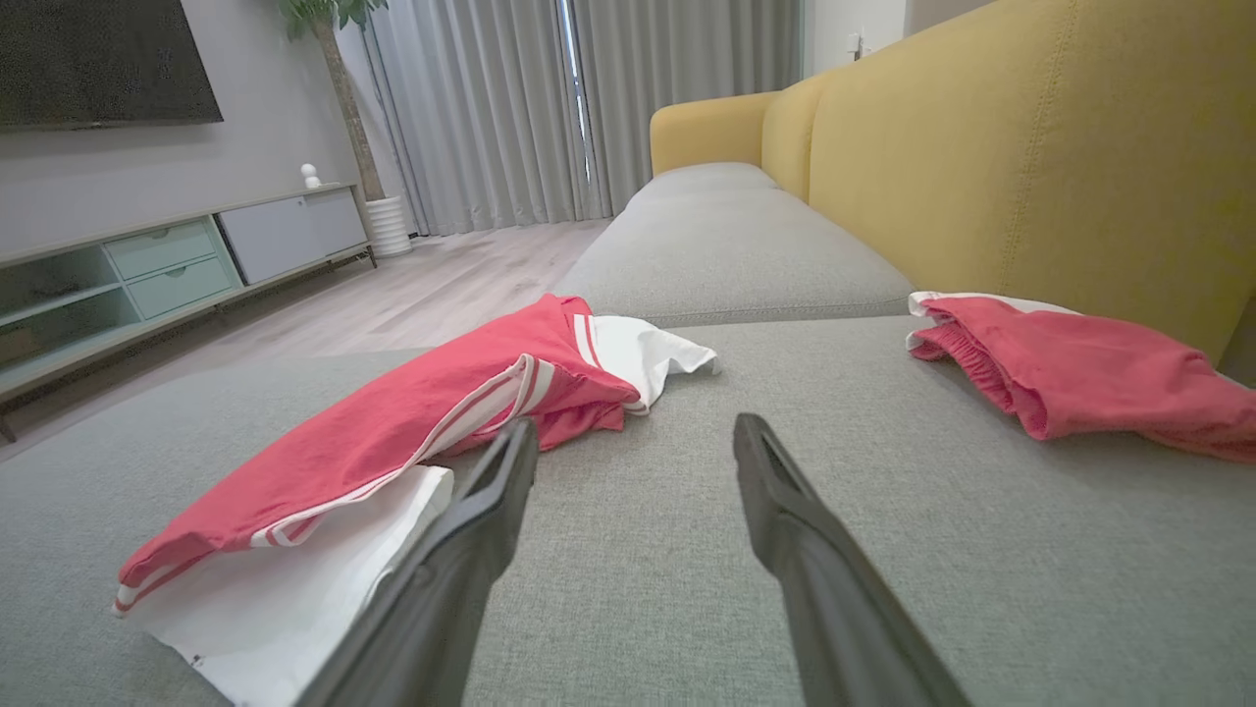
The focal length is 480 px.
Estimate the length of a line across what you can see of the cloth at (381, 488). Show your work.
True size ≈ 32.0 cm
Opposite edges: (180, 652), (594, 317)
Size in pixels = √((594 - 180)² + (652 - 317)²) = 533 px
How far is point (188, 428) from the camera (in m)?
0.40
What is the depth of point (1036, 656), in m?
0.17
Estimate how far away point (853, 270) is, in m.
0.68
